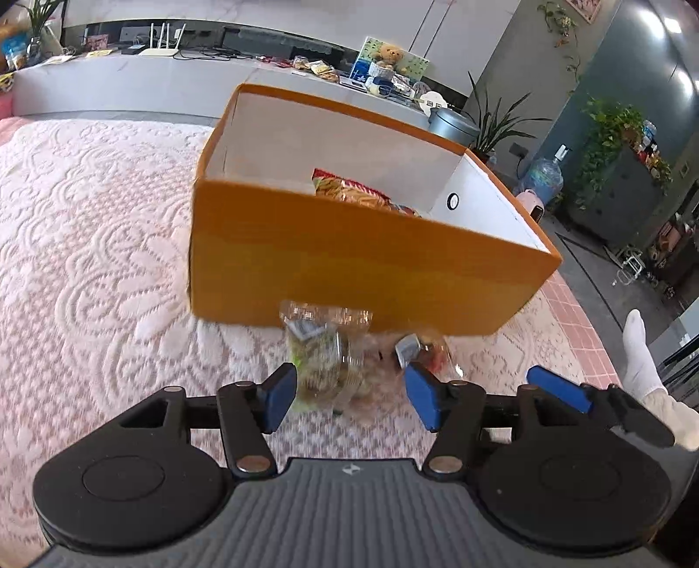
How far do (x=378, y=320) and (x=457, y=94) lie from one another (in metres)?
2.011

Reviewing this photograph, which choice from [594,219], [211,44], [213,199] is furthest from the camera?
[594,219]

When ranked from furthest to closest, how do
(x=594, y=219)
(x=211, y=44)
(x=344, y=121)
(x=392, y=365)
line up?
1. (x=594, y=219)
2. (x=211, y=44)
3. (x=344, y=121)
4. (x=392, y=365)

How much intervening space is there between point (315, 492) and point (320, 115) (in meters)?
0.347

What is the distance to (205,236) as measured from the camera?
16.4cm

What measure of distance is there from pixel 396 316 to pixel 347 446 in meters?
0.108

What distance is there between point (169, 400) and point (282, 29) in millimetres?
1875

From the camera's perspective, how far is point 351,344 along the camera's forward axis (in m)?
0.206

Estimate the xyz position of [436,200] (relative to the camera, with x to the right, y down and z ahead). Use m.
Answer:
(0.119, -0.129, 0.433)

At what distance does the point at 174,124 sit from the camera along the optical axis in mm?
398

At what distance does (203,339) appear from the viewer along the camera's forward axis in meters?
0.211

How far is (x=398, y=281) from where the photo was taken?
0.223 meters

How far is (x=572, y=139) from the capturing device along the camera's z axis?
1.910 metres

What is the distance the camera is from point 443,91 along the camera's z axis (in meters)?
1.673

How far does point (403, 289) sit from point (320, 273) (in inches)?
2.48

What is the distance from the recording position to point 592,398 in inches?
6.28

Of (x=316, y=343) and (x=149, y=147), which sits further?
(x=149, y=147)

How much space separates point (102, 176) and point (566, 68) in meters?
2.602

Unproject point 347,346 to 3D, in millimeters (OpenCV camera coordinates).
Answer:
(-3, 34, 202)

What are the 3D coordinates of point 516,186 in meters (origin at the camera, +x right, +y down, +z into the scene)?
(1.279, -0.827, 2.207)

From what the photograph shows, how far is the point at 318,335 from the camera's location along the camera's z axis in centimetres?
20.0

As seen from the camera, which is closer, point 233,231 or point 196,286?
point 233,231

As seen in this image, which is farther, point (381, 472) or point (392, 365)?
point (392, 365)
